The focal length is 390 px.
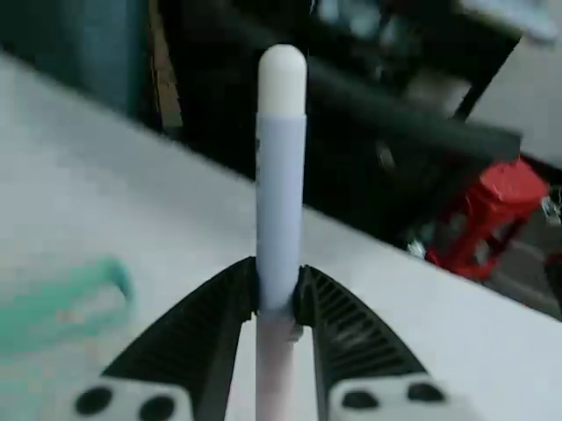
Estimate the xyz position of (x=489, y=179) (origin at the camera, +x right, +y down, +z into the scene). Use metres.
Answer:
(0.623, -0.098, 1.238)

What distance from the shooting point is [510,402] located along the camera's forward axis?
0.420m

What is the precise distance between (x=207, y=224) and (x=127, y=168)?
0.404 feet

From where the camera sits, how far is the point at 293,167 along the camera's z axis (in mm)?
115

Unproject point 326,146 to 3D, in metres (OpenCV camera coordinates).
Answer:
(0.046, -0.081, 0.496)

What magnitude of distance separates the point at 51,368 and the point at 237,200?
25.8 cm

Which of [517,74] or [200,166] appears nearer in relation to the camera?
[200,166]

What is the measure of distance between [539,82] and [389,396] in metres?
2.022

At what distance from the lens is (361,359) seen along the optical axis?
0.087 m

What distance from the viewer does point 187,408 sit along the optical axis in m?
0.069

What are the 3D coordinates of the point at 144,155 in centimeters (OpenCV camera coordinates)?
(-18.4, -7.0, 50.2)

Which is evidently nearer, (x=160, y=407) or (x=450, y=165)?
(x=160, y=407)

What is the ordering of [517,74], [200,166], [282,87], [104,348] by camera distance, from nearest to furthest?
[282,87]
[104,348]
[200,166]
[517,74]

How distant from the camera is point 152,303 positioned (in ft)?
1.299

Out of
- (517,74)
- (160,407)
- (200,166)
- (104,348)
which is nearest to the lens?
(160,407)

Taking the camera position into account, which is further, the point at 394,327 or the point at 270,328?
the point at 394,327

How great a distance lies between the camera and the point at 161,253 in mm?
431

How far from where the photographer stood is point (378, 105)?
408 mm

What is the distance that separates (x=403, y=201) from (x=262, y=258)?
1.496 feet

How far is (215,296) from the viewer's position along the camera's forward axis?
108mm

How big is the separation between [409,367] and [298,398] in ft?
1.055

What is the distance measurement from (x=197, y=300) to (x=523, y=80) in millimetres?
1985

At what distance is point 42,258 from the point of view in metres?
0.397
